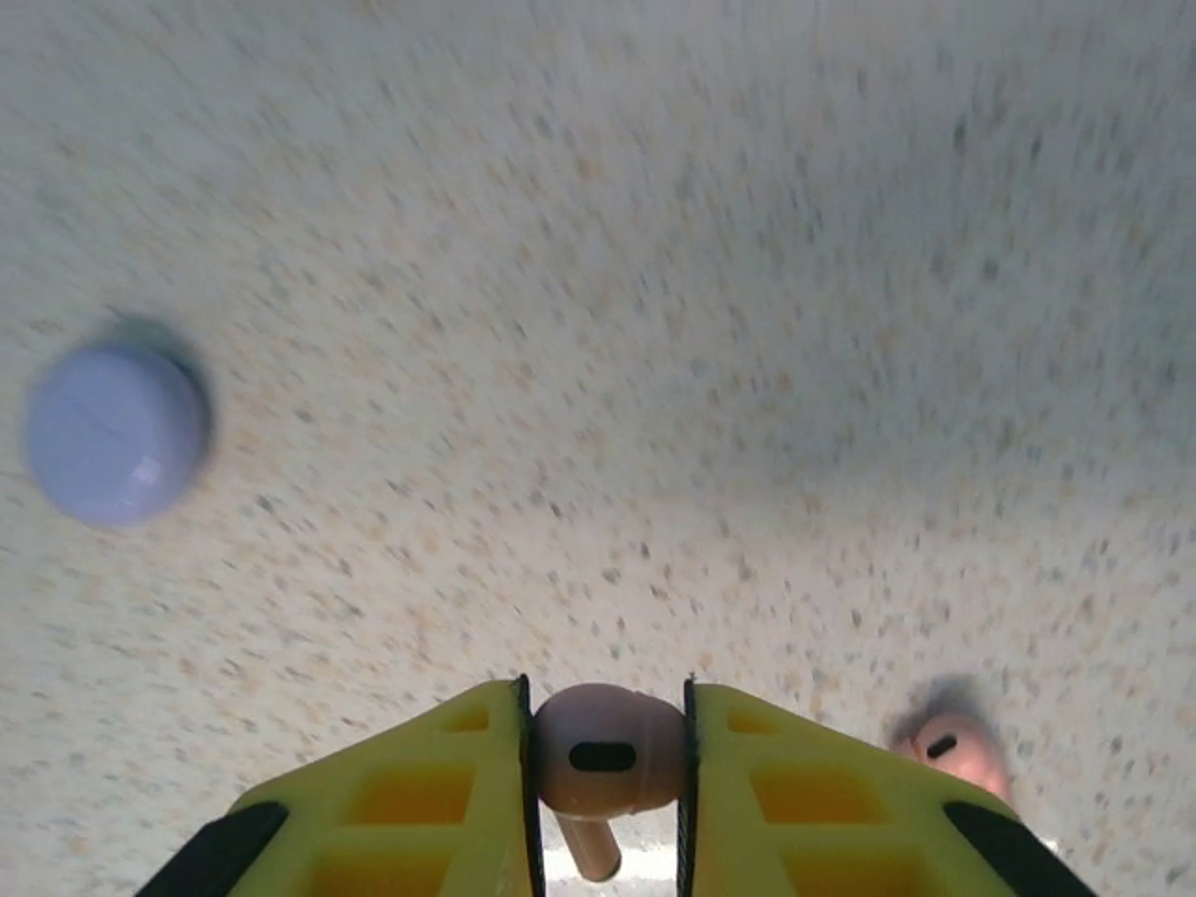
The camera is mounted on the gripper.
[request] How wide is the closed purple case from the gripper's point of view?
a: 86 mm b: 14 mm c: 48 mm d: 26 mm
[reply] c
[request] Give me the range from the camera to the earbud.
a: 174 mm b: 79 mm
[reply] b
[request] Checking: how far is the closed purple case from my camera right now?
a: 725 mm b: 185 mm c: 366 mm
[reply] b
